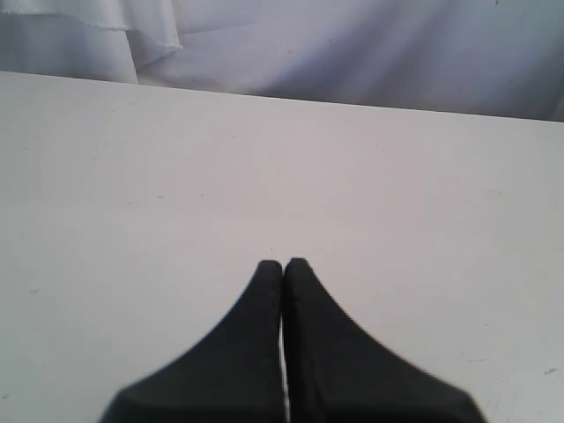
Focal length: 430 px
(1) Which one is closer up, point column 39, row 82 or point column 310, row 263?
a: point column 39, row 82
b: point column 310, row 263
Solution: b
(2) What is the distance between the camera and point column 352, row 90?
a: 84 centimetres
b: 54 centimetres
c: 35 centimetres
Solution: a
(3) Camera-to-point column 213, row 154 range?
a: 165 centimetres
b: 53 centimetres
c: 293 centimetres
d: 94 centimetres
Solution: b
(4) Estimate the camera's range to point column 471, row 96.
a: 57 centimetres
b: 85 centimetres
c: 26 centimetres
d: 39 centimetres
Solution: b
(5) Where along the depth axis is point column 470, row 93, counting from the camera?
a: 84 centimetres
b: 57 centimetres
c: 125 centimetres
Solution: a
